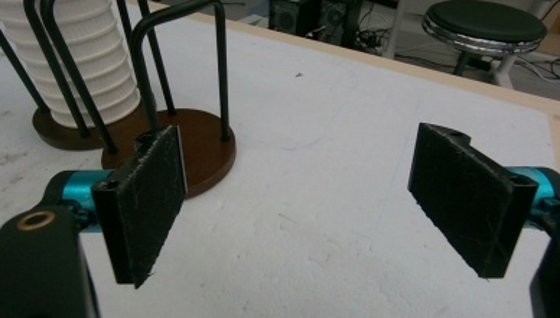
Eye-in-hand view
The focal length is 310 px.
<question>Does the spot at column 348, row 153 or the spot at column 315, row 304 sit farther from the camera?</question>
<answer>The spot at column 348, row 153 is the more distant one.</answer>
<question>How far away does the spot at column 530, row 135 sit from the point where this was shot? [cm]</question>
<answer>Estimated at 31.1 centimeters.</answer>
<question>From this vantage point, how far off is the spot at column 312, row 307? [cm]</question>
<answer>The spot at column 312, row 307 sits about 18.1 centimeters away.</answer>
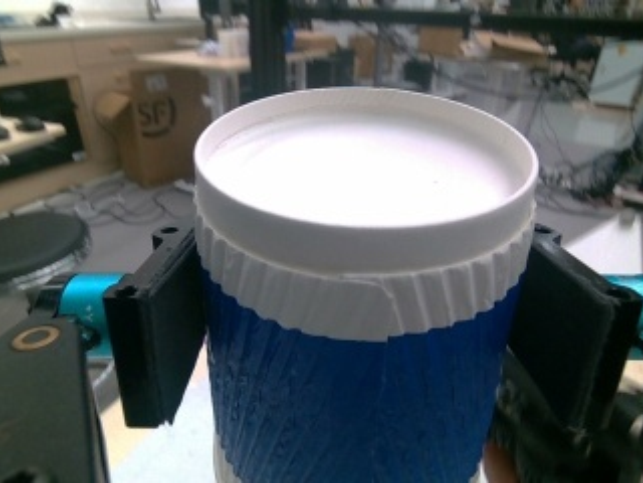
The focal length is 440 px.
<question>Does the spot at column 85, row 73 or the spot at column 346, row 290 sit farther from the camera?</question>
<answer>The spot at column 85, row 73 is the more distant one.</answer>
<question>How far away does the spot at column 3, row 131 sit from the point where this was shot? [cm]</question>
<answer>Estimated at 127.9 centimeters.</answer>
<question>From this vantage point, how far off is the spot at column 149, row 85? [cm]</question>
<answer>The spot at column 149, row 85 sits about 232.0 centimeters away.</answer>
